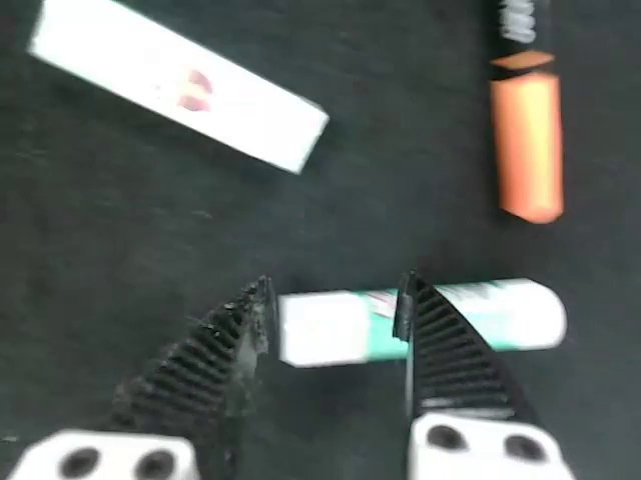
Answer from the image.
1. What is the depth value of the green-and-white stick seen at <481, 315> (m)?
Roughly 0.140 metres.
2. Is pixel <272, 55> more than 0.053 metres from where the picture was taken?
Yes.
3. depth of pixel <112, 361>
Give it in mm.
Roughly 145 millimetres.
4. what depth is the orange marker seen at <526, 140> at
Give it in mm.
Roughly 130 millimetres.
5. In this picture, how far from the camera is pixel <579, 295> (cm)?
Roughly 15.8 centimetres.
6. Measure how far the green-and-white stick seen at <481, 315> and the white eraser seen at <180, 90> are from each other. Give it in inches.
Roughly 4.2 inches.
